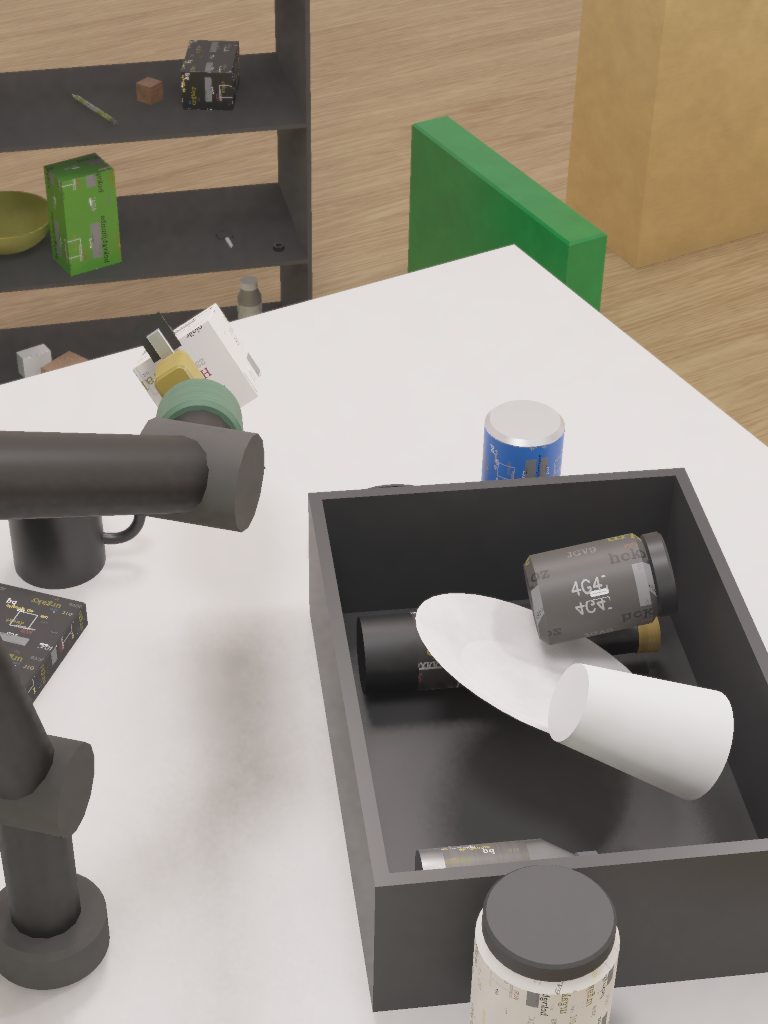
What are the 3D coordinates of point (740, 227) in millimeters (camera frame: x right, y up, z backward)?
(685, 547, -3530)

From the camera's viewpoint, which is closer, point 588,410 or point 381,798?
point 381,798

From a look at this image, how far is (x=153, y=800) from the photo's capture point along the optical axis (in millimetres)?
1326

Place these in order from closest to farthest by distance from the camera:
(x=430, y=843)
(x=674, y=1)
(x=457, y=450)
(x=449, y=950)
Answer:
(x=449, y=950)
(x=430, y=843)
(x=457, y=450)
(x=674, y=1)

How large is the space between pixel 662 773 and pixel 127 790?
0.393 metres

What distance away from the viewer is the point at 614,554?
133.6 cm

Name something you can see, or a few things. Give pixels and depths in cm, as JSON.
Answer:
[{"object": "jar", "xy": [600, 587], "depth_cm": 132.8}]

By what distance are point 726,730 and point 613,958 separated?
0.651 feet

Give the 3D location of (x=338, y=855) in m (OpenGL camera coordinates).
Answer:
(-0.032, -0.241, -1.287)

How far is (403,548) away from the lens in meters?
1.457

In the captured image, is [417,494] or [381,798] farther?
[417,494]

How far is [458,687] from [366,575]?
0.396 feet

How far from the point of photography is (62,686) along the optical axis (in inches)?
55.89

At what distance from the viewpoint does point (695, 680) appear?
143.2 centimetres

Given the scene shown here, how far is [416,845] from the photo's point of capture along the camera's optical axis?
4.237 ft

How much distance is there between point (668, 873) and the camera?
3.732 feet

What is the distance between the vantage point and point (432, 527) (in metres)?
1.448

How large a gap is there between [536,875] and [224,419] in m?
0.342
